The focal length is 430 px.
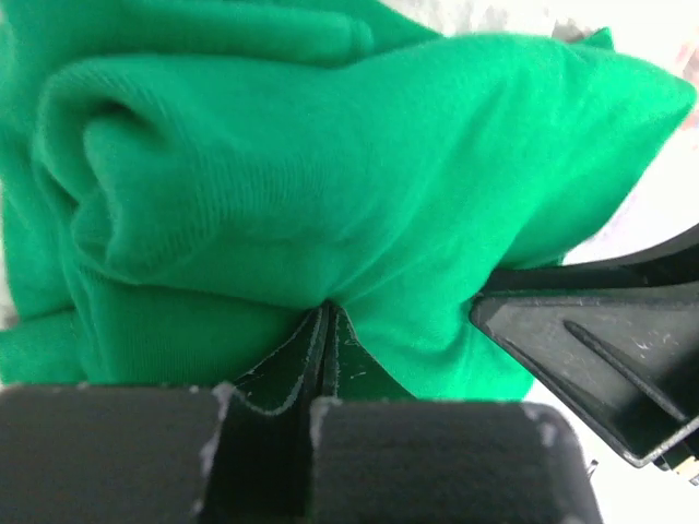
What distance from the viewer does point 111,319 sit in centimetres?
10.5

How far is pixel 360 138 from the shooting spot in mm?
112

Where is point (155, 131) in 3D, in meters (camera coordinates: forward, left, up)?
(0.088, 0.040, 0.028)

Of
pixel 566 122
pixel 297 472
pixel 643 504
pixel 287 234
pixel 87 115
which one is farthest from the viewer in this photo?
pixel 643 504

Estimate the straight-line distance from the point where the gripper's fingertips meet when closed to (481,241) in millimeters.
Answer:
68

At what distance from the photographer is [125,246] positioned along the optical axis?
3.67 inches

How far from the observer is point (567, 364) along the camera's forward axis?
0.163 m

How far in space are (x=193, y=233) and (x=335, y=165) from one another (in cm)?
3.9

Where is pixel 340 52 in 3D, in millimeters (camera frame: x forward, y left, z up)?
(118, 2, 59)

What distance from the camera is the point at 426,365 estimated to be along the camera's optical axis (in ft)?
0.636

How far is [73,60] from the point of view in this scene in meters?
0.088

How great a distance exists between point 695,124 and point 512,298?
0.254 m

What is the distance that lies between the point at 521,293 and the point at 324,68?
121 millimetres

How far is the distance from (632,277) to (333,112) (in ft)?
0.504

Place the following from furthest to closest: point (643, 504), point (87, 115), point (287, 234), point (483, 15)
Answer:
point (643, 504) → point (483, 15) → point (287, 234) → point (87, 115)

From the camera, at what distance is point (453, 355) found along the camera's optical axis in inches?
7.89

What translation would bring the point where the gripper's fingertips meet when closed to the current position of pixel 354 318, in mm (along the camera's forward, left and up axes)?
(14, -8, -3)

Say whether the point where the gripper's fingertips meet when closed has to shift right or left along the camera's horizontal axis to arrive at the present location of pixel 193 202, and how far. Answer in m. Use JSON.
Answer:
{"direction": "left", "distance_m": 0.028}

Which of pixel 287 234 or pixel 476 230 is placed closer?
pixel 287 234

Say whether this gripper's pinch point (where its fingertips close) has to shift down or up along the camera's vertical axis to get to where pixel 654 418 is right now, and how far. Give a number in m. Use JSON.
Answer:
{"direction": "down", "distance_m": 0.039}

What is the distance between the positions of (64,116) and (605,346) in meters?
0.179

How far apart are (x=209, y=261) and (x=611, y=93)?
173 millimetres

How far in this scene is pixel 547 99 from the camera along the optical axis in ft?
0.499

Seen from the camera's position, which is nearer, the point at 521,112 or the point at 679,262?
the point at 521,112

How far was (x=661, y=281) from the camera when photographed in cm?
18.1

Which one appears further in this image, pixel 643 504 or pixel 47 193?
pixel 643 504

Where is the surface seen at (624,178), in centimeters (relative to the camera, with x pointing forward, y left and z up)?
(21.2, -13.9, 4.3)
